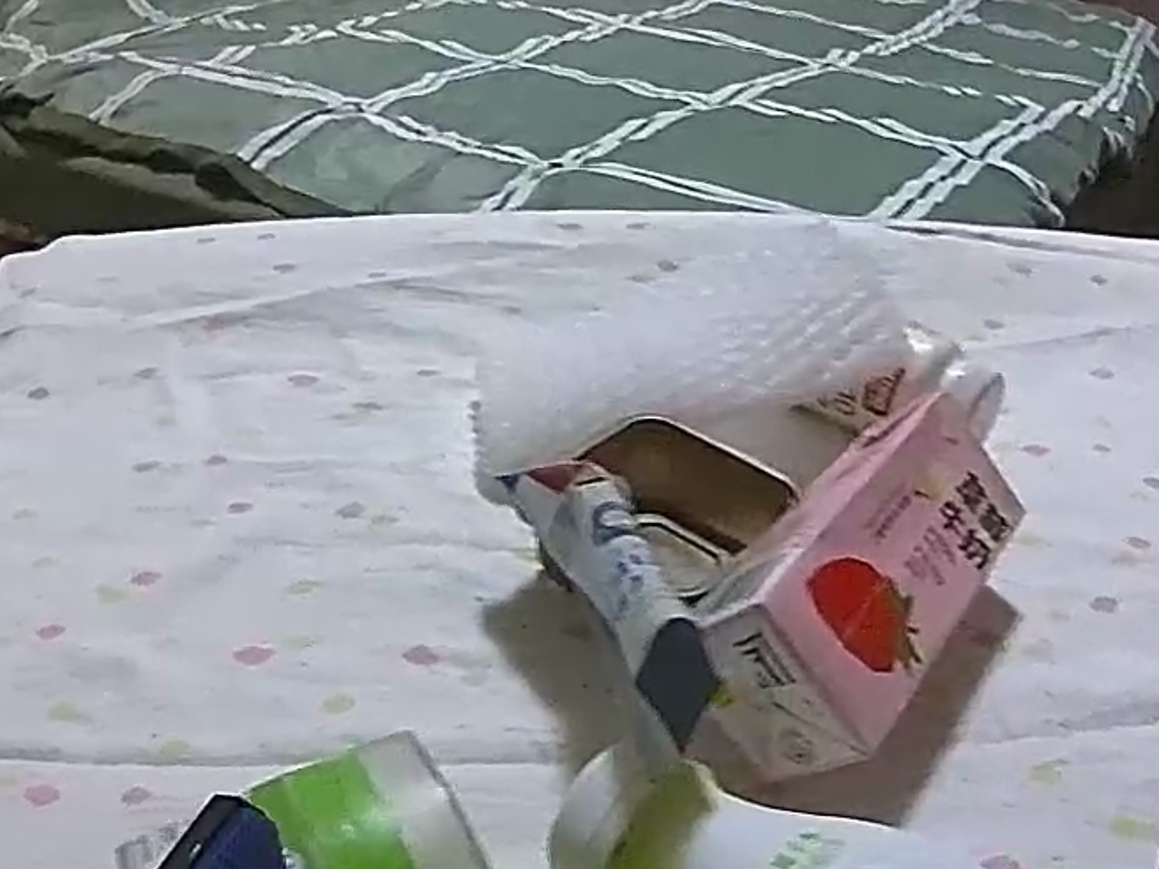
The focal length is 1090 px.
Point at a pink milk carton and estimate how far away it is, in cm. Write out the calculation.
Location: (861, 604)
Edge pixels: (790, 513), (937, 658)
Size in the image = √((937 - 790)² + (658 - 513)²) = 206 px
Real size ≈ 5.4 cm
Distance from the camera = focal length · real size / size in the image = 1090 · 5.4 / 206 = 28.6 cm
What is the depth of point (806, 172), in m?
1.037
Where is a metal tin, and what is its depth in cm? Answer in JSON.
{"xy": [702, 479], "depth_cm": 34.6}
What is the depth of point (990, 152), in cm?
112.1
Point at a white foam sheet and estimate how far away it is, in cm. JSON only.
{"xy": [702, 338], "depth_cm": 37.0}
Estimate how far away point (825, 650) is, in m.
0.250
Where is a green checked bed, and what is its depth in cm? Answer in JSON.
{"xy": [543, 59], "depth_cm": 136.0}
